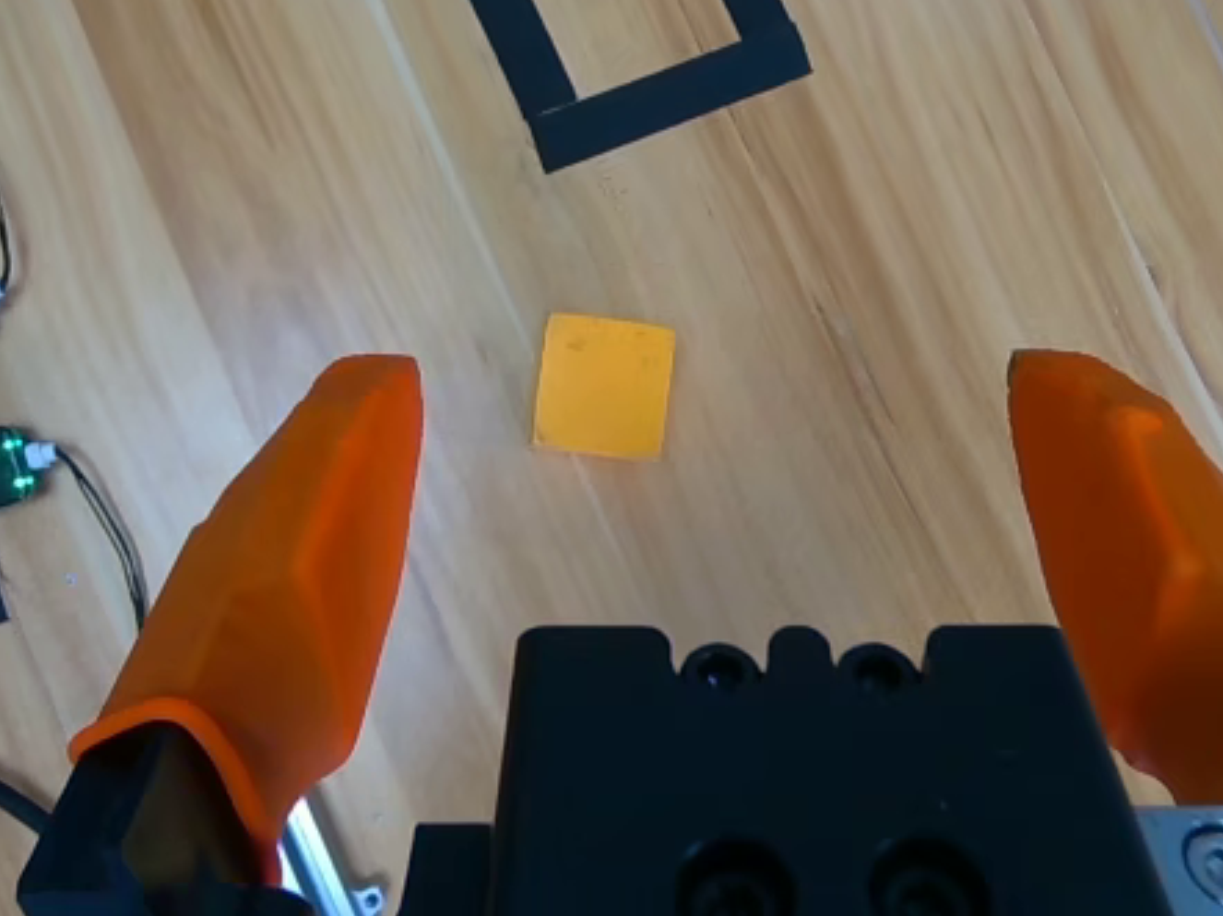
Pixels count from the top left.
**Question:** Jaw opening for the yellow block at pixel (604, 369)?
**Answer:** Around 3.8cm across.

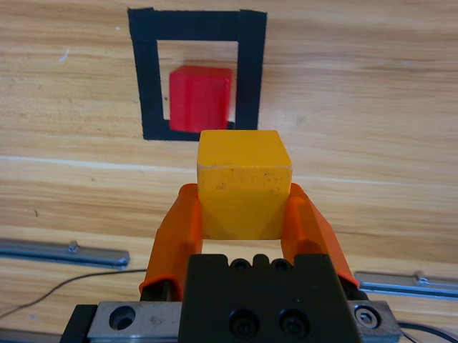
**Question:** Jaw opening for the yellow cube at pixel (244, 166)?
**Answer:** Around 4.1cm across.

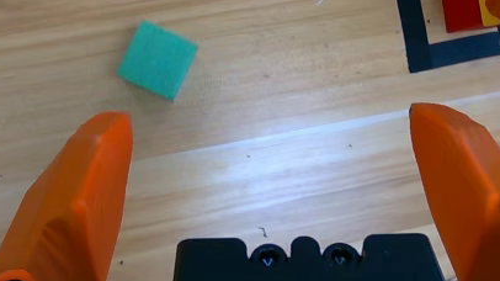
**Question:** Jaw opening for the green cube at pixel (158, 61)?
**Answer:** Around 4.0cm across.

